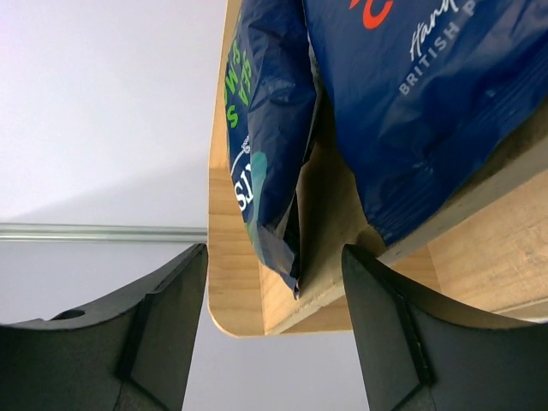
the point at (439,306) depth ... 0.08 meters
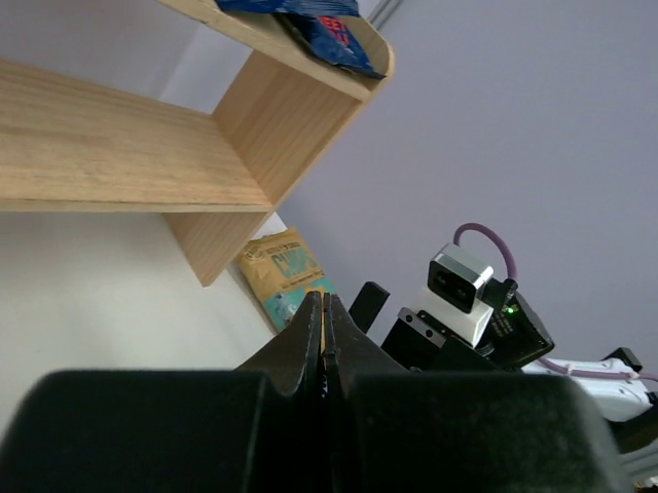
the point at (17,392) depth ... 0.43 meters
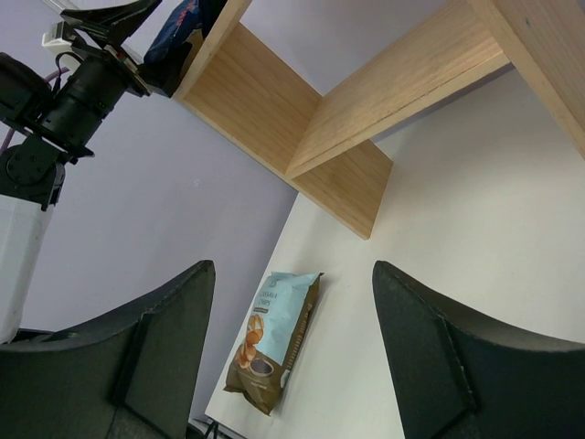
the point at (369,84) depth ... 0.53 meters
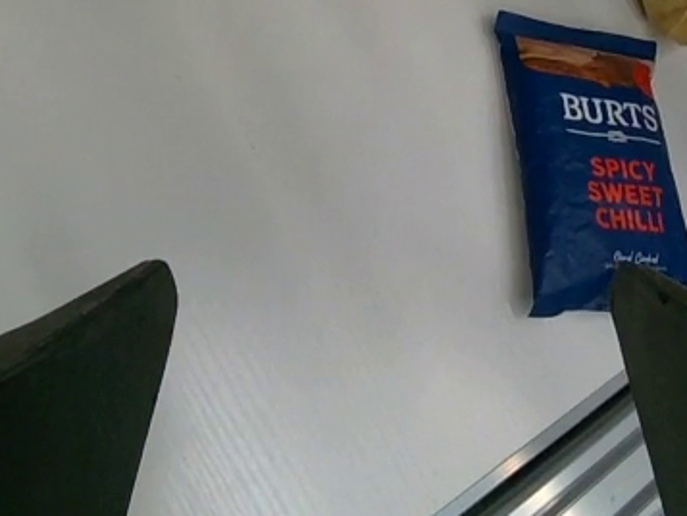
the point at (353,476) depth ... 0.39 meters
